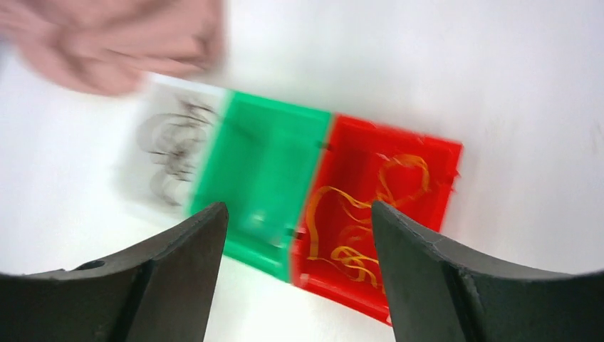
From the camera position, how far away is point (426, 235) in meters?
0.098

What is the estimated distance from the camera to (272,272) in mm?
330

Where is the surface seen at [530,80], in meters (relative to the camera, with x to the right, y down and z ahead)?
(0.252, -0.101, 0.334)

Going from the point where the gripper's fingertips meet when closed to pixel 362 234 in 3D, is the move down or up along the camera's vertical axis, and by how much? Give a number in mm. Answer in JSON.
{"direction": "down", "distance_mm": 52}

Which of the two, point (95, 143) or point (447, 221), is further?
point (95, 143)

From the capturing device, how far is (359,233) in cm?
34.3

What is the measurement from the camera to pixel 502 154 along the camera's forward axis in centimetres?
32.7

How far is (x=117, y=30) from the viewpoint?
477 millimetres

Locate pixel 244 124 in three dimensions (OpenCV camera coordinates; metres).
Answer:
(-0.065, -0.056, 0.359)

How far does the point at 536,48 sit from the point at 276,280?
0.394 m

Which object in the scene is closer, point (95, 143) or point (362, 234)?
point (362, 234)

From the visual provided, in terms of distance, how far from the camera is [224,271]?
38.2cm

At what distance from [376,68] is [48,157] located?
0.531m

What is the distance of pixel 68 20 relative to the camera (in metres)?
0.495

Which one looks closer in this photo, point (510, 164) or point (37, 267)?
point (510, 164)

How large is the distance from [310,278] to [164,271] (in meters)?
0.244

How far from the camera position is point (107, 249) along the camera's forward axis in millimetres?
433

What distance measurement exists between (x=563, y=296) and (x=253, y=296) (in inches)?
14.18

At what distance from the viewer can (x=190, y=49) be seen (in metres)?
0.426

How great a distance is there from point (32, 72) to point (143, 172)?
362 mm

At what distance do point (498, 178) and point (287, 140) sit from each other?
9.45 inches

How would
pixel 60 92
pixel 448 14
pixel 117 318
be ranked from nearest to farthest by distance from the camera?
1. pixel 117 318
2. pixel 448 14
3. pixel 60 92

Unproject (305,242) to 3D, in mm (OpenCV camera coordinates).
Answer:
(5, 67, 291)

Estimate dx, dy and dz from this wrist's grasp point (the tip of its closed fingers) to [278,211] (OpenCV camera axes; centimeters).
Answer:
(-2.6, 3.2, 22.7)

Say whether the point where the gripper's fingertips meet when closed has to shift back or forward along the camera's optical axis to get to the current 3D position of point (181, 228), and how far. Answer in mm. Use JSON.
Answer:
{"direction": "back", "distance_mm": 44}

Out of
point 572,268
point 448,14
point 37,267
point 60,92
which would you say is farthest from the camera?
point 60,92

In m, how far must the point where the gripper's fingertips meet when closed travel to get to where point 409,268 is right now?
0.065
